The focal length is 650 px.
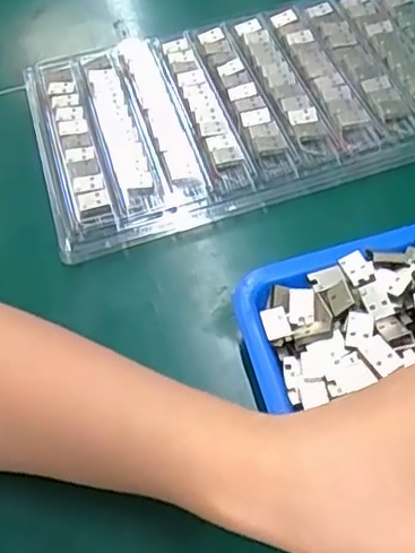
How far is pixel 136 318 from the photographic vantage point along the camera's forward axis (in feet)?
1.178

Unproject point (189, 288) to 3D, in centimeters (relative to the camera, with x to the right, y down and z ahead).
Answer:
(-1.0, 0.6, 35.8)

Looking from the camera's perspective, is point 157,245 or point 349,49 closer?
point 157,245

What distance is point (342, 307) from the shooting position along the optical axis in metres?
0.311

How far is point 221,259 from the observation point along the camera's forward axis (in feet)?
1.219

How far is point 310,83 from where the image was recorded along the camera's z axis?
42.2 cm

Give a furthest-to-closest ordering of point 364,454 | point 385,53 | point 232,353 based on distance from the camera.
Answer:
1. point 385,53
2. point 232,353
3. point 364,454

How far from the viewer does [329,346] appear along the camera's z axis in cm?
30.0

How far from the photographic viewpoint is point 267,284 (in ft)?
1.079

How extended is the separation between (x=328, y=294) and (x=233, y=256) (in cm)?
7.5

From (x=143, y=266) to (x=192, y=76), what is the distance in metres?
0.144

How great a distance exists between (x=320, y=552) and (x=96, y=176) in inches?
9.85

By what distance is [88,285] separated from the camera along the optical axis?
0.383 metres

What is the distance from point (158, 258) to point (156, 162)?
6.1 centimetres

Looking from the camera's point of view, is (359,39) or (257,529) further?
(359,39)

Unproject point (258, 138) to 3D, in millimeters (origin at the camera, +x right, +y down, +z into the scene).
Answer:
(32, -86, 399)

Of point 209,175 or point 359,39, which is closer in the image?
point 209,175

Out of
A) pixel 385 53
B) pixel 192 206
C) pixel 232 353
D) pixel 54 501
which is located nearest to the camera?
pixel 54 501

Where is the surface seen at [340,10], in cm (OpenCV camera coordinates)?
(9.8, -19.5, 45.9)

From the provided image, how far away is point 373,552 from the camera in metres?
0.212

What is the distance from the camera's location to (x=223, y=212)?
0.383m

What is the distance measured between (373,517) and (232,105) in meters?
0.279

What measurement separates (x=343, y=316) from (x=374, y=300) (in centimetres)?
1.7
